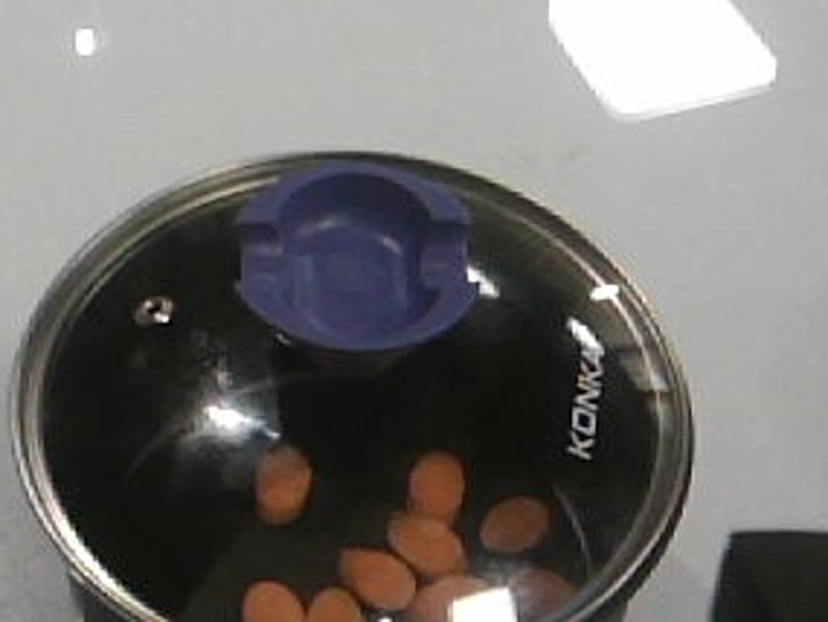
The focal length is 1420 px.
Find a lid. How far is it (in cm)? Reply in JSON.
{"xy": [341, 498], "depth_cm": 43.8}
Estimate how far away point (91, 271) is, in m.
0.390
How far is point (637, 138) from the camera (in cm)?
57.5
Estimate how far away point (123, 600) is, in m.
0.326
